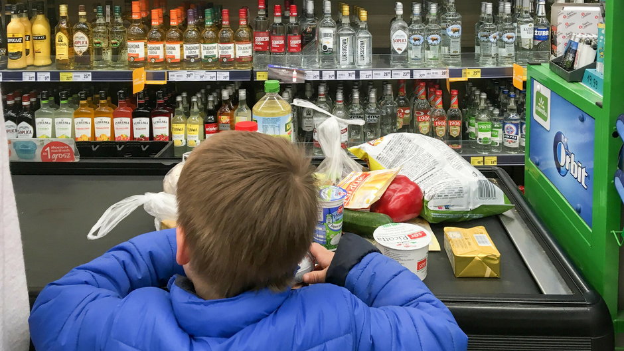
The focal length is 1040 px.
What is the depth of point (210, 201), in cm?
159.9
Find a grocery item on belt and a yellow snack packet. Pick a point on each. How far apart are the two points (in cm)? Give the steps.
Grocery item on belt: at (437, 177), depth ~ 224.3 cm
Yellow snack packet: at (366, 187), depth ~ 221.7 cm
Difference in the image plane ~ 15.5 cm
Depth difference = 224.3 - 221.7 = 2.6 cm
Straight-line distance = sqrt(difference in the image plane**2 + depth difference**2) = sqrt(15.5**2 + 2.6**2) = 15.7 cm
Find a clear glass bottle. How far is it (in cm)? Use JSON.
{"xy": [346, 41], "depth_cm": 394.6}
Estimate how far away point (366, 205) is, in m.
2.156
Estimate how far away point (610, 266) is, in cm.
195.2
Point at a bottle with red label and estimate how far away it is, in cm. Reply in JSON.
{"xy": [293, 40], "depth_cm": 397.4}
